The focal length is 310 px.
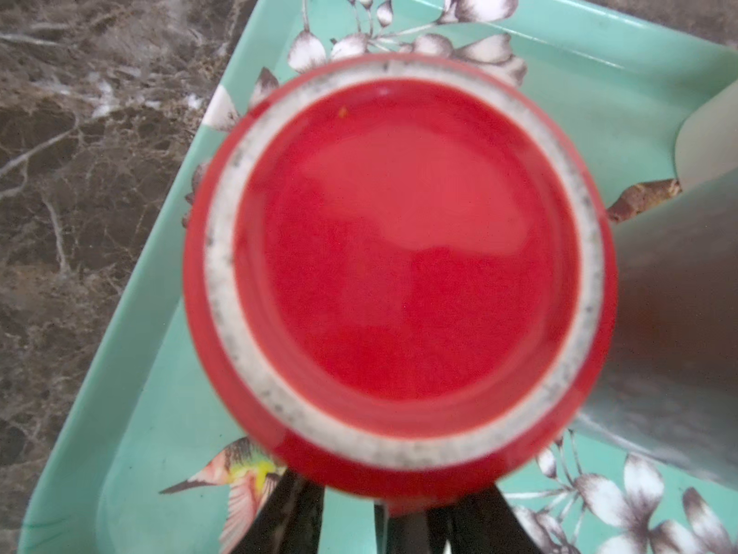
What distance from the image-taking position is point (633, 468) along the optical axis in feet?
0.411

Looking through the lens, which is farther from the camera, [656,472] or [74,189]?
[74,189]

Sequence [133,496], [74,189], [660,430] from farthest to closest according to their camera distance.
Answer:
[74,189] → [133,496] → [660,430]

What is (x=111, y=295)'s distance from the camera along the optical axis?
14.2 cm

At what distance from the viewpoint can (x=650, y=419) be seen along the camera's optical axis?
0.077 metres

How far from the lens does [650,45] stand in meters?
0.158

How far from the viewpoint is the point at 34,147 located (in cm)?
15.5

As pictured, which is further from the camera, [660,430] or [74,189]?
[74,189]

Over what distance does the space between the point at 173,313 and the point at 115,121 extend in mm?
98

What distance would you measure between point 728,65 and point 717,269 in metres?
0.184

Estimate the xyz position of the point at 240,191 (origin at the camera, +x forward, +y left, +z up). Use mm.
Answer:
(55, 22, 14)

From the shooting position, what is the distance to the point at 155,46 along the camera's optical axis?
0.168 meters

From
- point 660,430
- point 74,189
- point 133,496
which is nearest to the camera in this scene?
point 660,430

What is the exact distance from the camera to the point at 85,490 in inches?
4.65

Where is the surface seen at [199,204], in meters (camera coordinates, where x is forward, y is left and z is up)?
(0.056, 0.030, 0.012)

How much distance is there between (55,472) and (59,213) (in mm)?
104

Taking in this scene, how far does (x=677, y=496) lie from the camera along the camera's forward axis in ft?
0.405

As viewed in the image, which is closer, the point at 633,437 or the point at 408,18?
the point at 633,437

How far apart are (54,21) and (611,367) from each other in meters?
0.288

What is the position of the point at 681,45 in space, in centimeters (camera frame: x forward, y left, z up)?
(15.4, -16.4, 11.3)

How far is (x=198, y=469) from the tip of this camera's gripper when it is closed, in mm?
79

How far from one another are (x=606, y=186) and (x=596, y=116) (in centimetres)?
3.8

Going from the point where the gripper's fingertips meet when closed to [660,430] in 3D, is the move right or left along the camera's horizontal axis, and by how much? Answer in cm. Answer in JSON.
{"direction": "right", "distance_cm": 7.2}

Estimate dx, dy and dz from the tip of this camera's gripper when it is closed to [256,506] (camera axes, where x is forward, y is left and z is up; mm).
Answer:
(28, 47, -32)

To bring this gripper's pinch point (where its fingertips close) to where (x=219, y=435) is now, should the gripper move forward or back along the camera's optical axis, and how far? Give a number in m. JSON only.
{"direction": "forward", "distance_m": 0.033}

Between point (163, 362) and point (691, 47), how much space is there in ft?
0.961

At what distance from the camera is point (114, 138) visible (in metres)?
0.157
